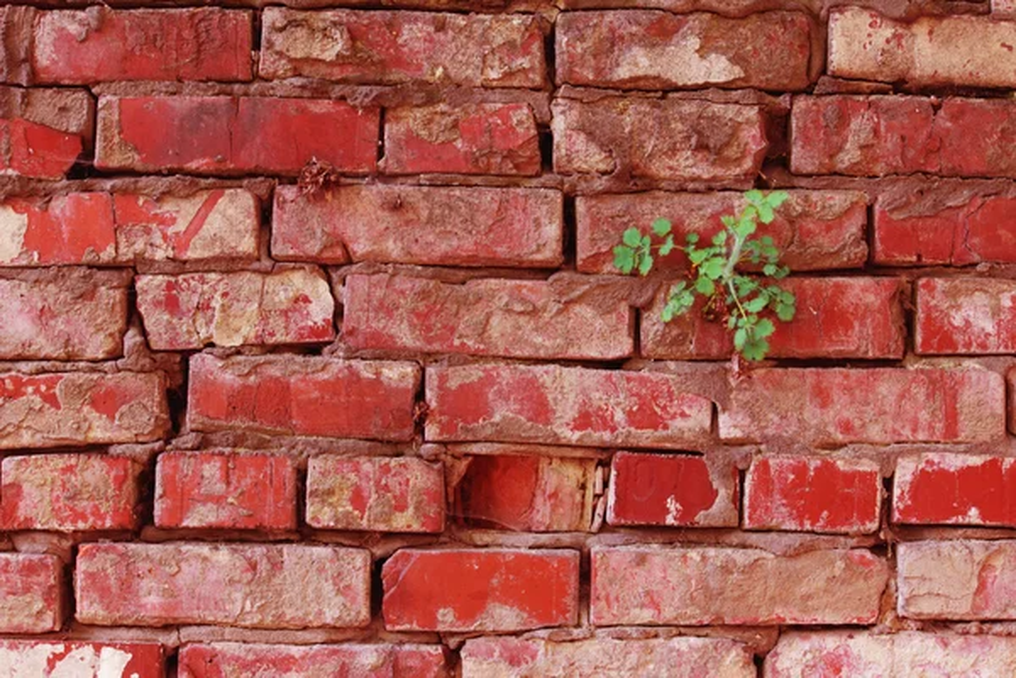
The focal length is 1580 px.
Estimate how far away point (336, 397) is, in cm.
121.8
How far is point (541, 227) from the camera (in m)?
1.23
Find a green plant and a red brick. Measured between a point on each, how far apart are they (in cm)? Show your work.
Green plant: pixel (722, 273), depth ~ 118.9 cm
Red brick: pixel (224, 587), depth ~ 121.0 cm
Gap across the image ~ 44.7 cm
Depth gap = 121.0 - 118.9 = 2.1 cm
Straight-line distance = sqrt(gap across the image**2 + depth gap**2) = sqrt(44.7**2 + 2.1**2) = 44.7 cm
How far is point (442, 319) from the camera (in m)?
1.22
